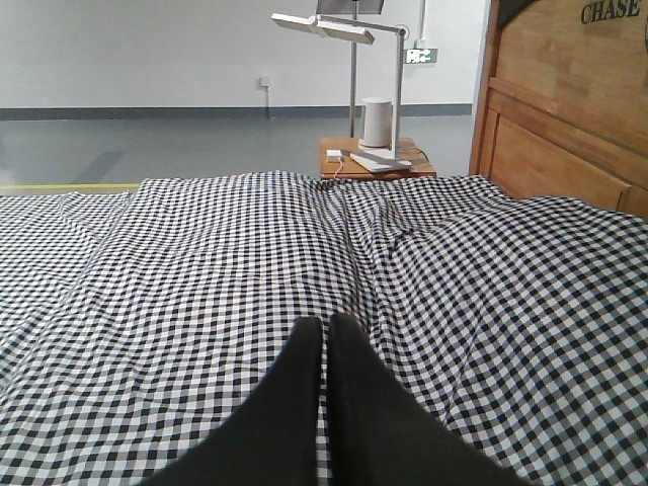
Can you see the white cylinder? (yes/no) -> yes
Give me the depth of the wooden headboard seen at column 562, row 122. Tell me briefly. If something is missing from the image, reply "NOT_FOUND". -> Somewhere near 116.6 cm.
